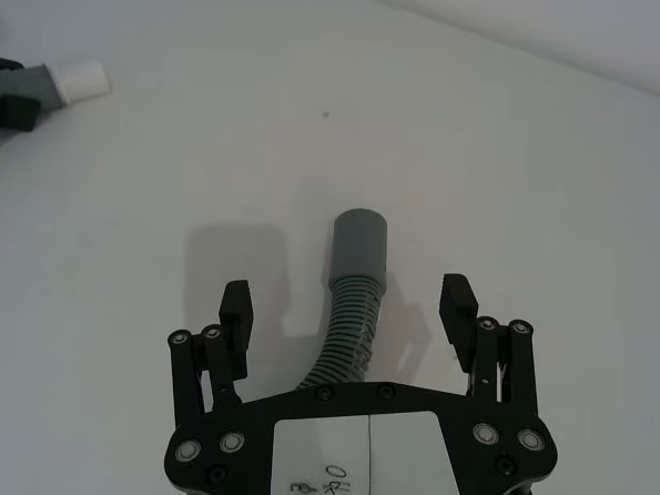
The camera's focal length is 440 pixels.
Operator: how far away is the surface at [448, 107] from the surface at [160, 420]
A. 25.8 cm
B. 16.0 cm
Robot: A. 25.8 cm
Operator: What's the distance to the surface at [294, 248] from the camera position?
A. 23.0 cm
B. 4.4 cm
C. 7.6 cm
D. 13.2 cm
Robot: A. 23.0 cm
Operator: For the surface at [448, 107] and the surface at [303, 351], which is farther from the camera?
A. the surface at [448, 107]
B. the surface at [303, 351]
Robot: A. the surface at [448, 107]
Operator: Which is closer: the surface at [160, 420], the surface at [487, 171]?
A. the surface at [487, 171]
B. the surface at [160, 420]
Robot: B. the surface at [160, 420]
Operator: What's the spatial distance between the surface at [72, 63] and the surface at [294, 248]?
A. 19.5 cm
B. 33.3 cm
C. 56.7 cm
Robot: A. 19.5 cm
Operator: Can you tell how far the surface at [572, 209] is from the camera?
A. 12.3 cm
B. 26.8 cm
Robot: B. 26.8 cm
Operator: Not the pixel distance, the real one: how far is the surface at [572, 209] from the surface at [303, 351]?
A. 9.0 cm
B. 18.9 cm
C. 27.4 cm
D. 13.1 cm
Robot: B. 18.9 cm
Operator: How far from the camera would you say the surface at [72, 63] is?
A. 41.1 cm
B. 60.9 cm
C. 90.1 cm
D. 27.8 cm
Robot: D. 27.8 cm
